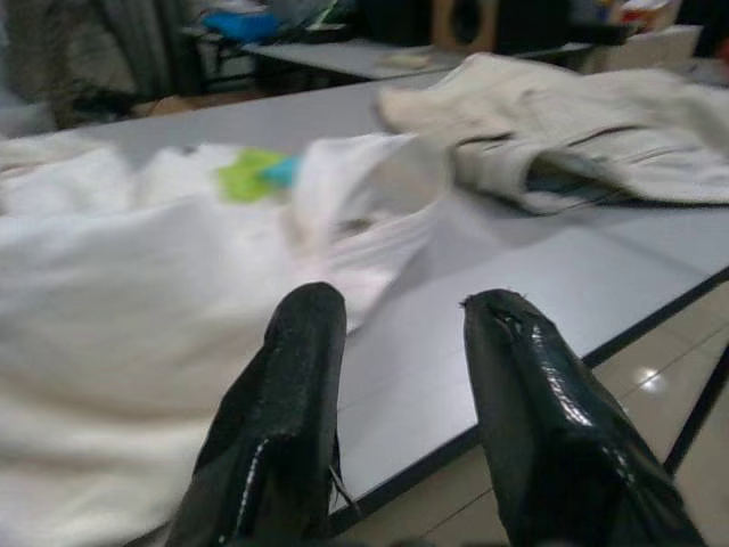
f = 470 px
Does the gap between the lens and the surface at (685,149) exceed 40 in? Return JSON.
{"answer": false}
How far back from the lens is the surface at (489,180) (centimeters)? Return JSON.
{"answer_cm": 39.5}
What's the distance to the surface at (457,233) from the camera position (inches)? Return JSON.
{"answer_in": 14.3}
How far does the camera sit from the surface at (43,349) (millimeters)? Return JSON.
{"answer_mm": 141}
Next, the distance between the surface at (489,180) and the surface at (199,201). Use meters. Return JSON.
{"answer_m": 0.284}
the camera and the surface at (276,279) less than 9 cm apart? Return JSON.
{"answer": false}
